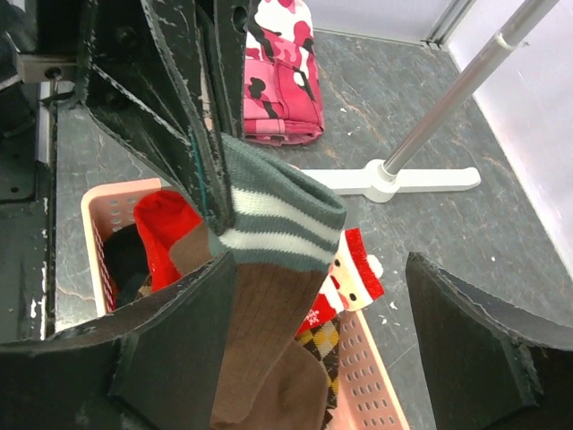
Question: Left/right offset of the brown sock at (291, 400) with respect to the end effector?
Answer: 24mm left

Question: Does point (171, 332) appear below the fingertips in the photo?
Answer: yes

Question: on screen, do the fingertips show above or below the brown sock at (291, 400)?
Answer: above

